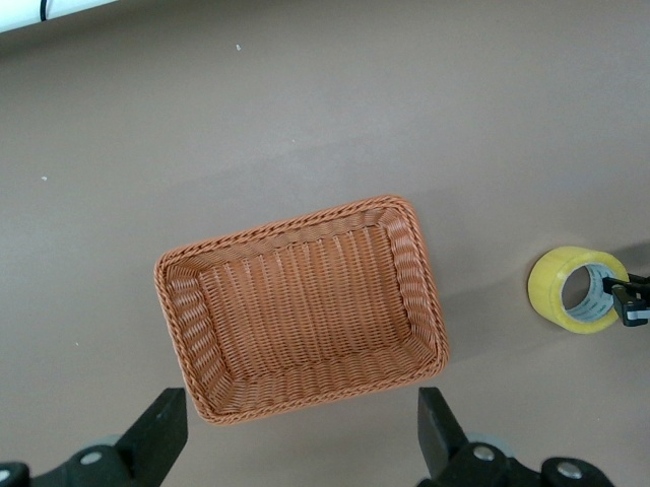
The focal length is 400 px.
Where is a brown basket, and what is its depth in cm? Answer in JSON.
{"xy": [308, 309], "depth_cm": 56.0}
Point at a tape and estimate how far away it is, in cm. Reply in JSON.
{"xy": [594, 314], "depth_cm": 52.6}
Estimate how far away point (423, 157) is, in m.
0.540
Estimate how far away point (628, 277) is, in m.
0.512
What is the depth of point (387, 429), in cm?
58.1
